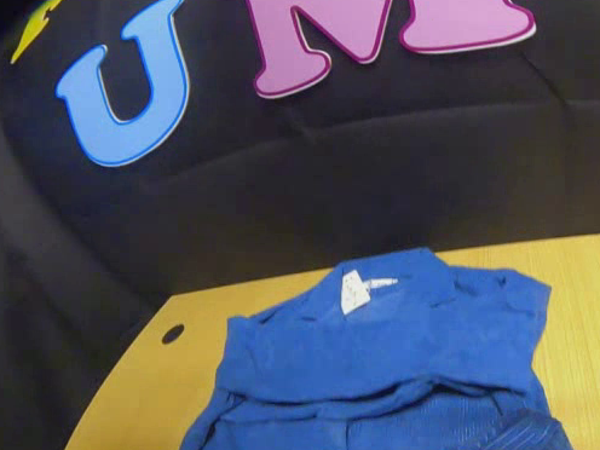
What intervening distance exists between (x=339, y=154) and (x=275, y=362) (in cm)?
31.3

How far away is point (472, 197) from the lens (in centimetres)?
49.2

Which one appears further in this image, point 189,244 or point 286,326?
point 189,244

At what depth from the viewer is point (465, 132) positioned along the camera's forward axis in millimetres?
447

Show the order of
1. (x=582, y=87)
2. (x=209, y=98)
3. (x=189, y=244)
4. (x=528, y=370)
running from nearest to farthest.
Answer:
1. (x=528, y=370)
2. (x=582, y=87)
3. (x=209, y=98)
4. (x=189, y=244)

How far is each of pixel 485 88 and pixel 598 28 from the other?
0.169 metres

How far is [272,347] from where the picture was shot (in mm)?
456

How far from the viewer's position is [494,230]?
50.4cm

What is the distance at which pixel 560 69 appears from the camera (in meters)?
0.353

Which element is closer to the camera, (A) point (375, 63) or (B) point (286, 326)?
(A) point (375, 63)

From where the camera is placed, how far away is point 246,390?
0.383 meters

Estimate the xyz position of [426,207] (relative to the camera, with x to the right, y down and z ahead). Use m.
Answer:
(0.175, -0.030, 0.527)

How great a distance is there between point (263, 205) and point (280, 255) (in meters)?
0.110

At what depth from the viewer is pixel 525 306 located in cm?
31.3

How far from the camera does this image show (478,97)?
41.6 cm

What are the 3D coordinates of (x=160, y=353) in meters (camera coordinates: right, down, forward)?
(-0.270, 0.228, 0.634)

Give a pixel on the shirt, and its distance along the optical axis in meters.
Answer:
(346,410), 0.309 meters

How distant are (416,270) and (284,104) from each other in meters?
0.321
